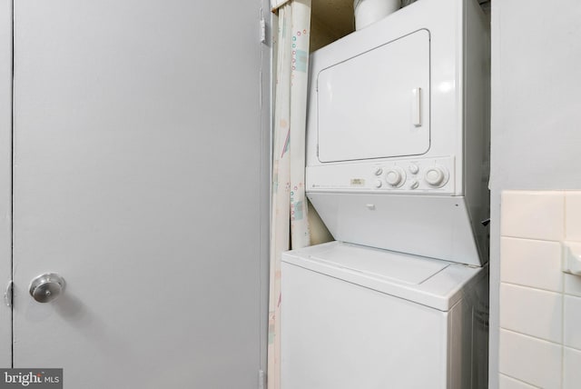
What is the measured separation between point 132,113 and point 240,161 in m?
0.56

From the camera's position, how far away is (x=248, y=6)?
58.6 inches

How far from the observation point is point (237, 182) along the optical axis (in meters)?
1.46

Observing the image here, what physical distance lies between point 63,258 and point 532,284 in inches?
60.3

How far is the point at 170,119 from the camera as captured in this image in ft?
3.99

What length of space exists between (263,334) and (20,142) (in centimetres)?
149

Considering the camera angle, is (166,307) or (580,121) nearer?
(580,121)

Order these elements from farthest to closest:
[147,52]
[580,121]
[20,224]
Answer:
[147,52], [20,224], [580,121]

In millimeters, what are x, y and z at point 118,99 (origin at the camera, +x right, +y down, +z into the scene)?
(-726, -400, 1081)

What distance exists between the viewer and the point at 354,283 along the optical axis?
44.1 inches

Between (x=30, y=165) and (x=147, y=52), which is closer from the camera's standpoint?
(x=30, y=165)

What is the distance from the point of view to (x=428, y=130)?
1.10m

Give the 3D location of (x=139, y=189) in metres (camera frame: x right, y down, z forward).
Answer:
(-0.67, -0.02, 1.14)

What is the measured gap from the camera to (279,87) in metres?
1.54

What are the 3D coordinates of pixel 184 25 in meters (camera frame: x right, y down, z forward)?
(-0.52, -0.83, 1.25)

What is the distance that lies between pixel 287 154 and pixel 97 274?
1.08m

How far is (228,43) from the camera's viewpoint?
4.62ft

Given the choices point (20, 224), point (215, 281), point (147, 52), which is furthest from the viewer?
point (215, 281)

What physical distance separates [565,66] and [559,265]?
493mm

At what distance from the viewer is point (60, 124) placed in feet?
3.16

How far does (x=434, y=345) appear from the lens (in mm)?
878

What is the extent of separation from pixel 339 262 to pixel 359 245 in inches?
15.0

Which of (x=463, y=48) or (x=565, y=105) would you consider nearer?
(x=565, y=105)
